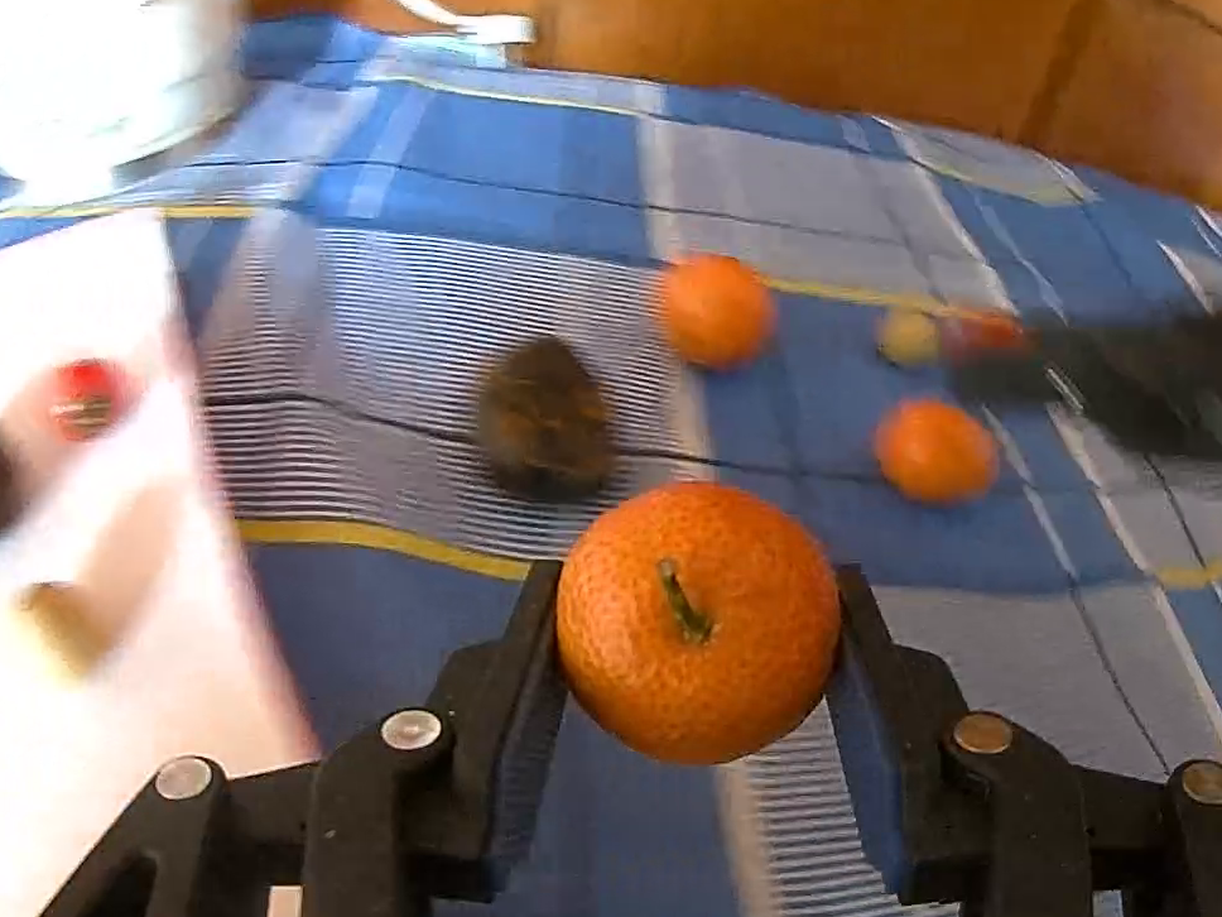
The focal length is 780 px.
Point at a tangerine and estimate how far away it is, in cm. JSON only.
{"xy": [696, 595], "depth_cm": 9.4}
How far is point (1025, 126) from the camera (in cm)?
56.9
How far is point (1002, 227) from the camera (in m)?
0.440
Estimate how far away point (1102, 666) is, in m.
0.217
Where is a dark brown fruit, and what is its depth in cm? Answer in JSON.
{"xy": [542, 413], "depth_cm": 21.4}
